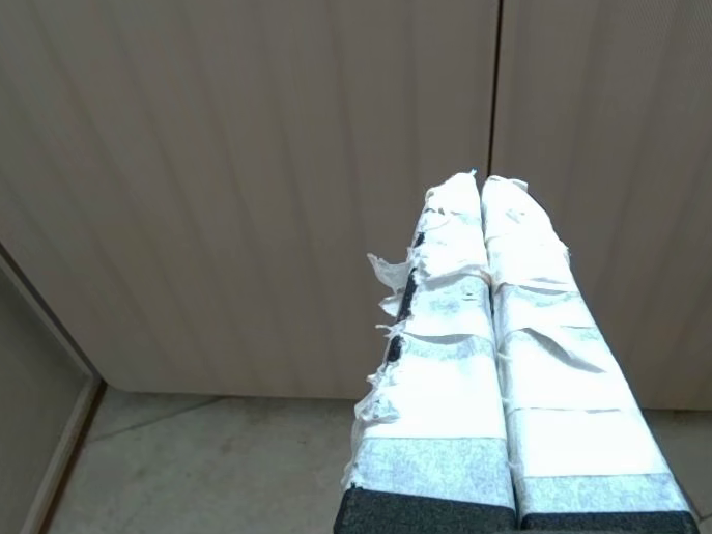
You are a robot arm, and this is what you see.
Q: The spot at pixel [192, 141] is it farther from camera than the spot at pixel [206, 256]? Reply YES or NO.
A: NO
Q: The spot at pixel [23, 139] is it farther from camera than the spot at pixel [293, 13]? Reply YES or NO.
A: YES
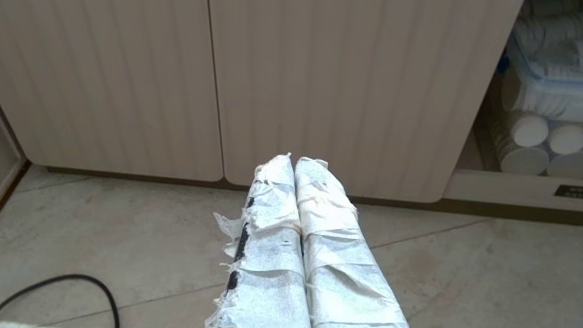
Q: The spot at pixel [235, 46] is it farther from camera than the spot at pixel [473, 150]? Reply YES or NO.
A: NO
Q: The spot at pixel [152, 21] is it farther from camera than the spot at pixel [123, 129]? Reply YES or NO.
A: NO
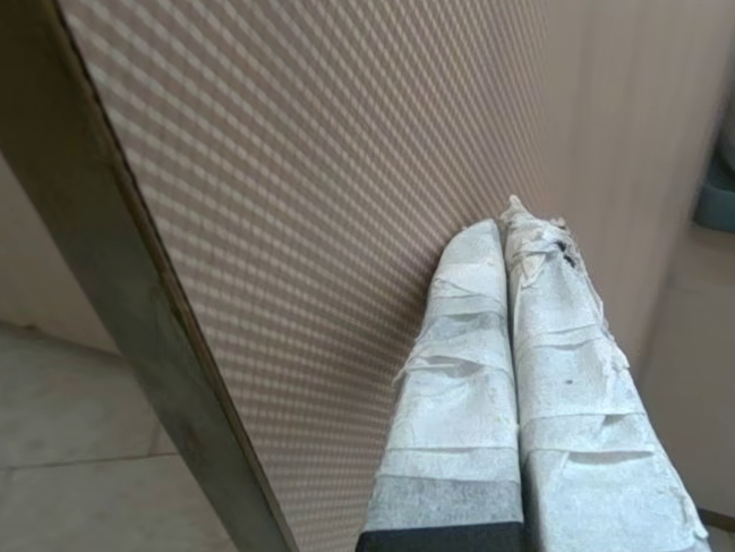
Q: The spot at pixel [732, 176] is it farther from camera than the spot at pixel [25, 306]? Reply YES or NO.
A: NO
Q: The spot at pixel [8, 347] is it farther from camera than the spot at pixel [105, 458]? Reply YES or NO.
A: YES
